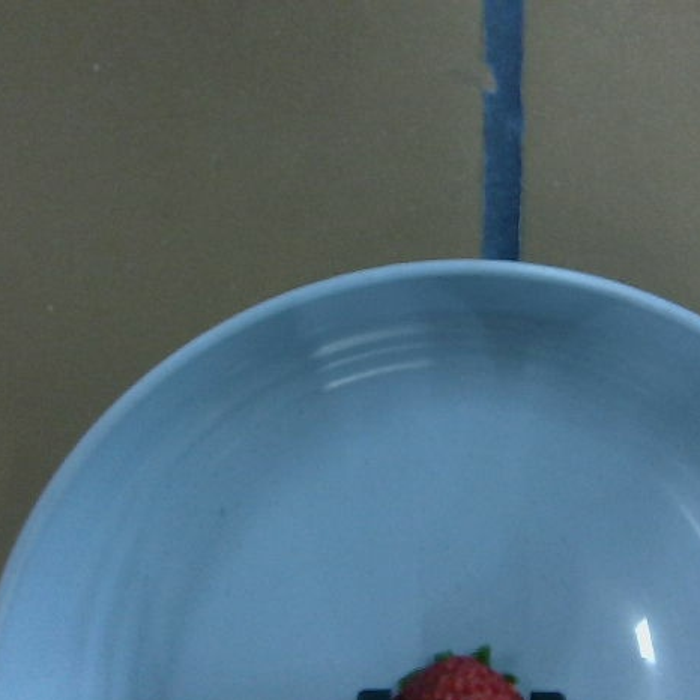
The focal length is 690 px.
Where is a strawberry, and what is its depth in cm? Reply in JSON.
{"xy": [458, 690], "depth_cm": 14.9}
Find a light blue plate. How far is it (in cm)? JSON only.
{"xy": [409, 461], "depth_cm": 15.8}
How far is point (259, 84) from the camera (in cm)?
16.4
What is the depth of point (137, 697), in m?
0.155
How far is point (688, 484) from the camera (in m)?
0.157
